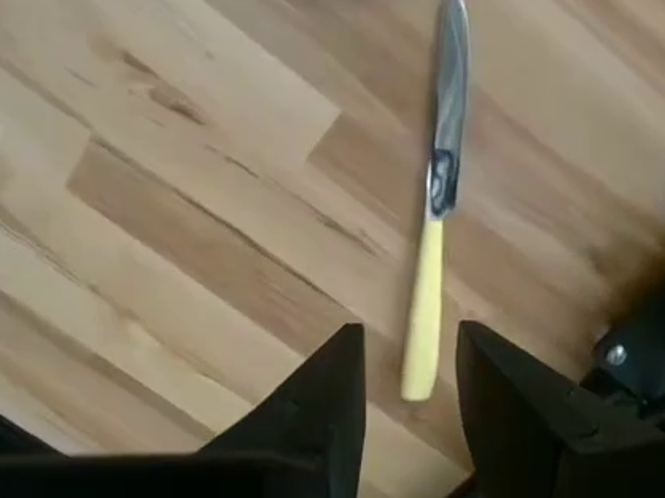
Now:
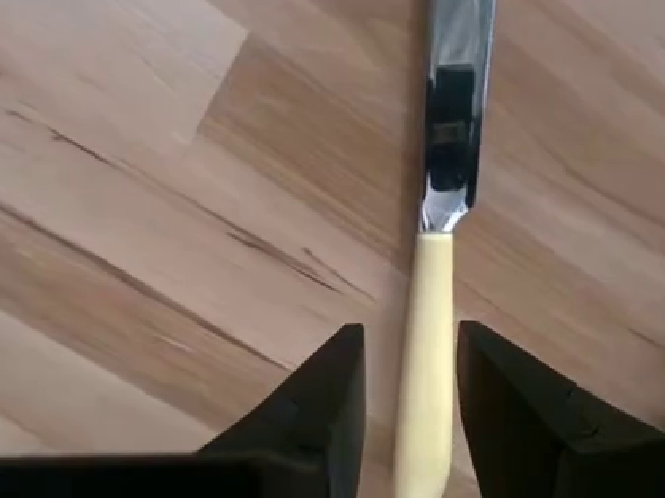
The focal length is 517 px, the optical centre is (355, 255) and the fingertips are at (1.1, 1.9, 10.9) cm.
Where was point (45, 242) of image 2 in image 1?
[204, 217]
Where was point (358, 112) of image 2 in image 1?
[395, 154]
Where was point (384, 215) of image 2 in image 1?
[405, 210]
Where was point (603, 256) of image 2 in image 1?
[525, 238]
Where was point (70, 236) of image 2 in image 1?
[220, 215]
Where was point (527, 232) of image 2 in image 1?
[483, 222]
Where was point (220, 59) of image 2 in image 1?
[324, 124]
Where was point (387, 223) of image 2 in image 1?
[406, 215]
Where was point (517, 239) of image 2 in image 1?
[478, 226]
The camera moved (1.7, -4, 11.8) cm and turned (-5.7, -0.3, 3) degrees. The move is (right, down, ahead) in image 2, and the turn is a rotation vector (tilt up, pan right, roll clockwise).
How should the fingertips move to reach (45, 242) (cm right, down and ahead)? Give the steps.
Match in image 1: (204, 217)
Lens distortion: small
Without the rotation = (204, 217) rotated by (5.7, 0.3, -3) degrees = (202, 173)
Shift in x = 202 - 45 = 157 px
Pixels from centre = 202 - 355 = -153 px
Depth = (focal length * move right - pixels from centre * move ahead) / shift = (517 * 1.7 - (-153) * 11.8) / 157 = (878.9 - (-1805.4)) / 157 = 2684.3 / 157 = 17.1 cm
Right of the camera = (x - centre x) * depth / focal length = (45 - 355) * 17.1 / 517 = -10.3 cm
Down from the camera = (y - centre y) * depth / focal length = (242 - 255) * 17.1 / 517 = -0.4 cm
Offset = (right, down, depth) - fingertips = (-10.3, -0.4, 17.1) - (1.1, 1.9, 10.9) = (-11.4, -2.3, 6.2) cm
If I closed now, would that point be between the fingertips? no
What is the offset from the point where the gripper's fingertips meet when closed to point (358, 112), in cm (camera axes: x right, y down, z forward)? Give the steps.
Match in image 1: (395, 154)
Lens distortion: small
Without the rotation = (395, 154) rotated by (5.7, 0.3, -3) degrees = (392, 97)
Shift in x = 392 - 358 = 34 px
Pixels from centre = 392 - 355 = 37 px
Depth = (focal length * move right - pixels from centre * move ahead) / shift = (517 * 1.7 - 37 * 11.8) / 34 = (878.9 - 436.6) / 34 = 442.3 / 34 = 13.0 cm
Right of the camera = (x - centre x) * depth / focal length = (358 - 355) * 13.0 / 517 = 0.1 cm
Down from the camera = (y - centre y) * depth / focal length = (112 - 255) * 13.0 / 517 = -3.6 cm
Offset = (right, down, depth) - fingertips = (0.1, -3.6, 13.0) - (1.1, 1.9, 10.9) = (-1.0, -5.5, 2.1) cm
If I closed now, would that point be between the fingertips? no
